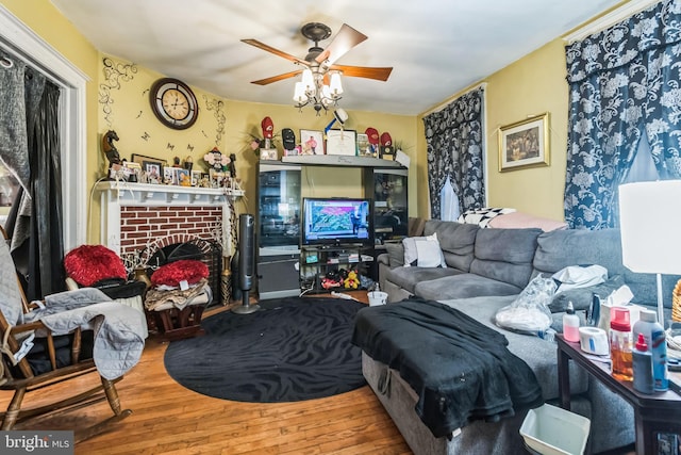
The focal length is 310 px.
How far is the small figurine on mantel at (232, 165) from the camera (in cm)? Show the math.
Opposite edges: (232, 153), (232, 178)
True size ≈ 31.3 cm
Size in pixels = 178 - 153 = 25 px
Distance from the camera = focal length × true size / size in pixels = 310 × 31.3 / 25 = 388.1 cm
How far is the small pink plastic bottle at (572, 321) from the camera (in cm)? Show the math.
Opposite edges: (570, 301), (570, 342)
True size ≈ 15.6 cm
Size in pixels = 342 - 301 = 41 px
Distance from the camera = focal length × true size / size in pixels = 310 × 15.6 / 41 = 118.0 cm
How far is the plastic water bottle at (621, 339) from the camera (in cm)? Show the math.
Opposite edges: (619, 307), (623, 381)
True size ≈ 22.2 cm
Size in pixels = √((623 - 619)² + (381 - 307)²) = 74 px
Distance from the camera = focal length × true size / size in pixels = 310 × 22.2 / 74 = 93.0 cm
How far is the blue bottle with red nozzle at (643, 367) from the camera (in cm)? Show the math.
Opposite edges: (641, 333), (643, 394)
True size ≈ 16.4 cm
Size in pixels = √((643 - 641)² + (394 - 333)²) = 61 px
Distance from the camera = focal length × true size / size in pixels = 310 × 16.4 / 61 = 83.3 cm
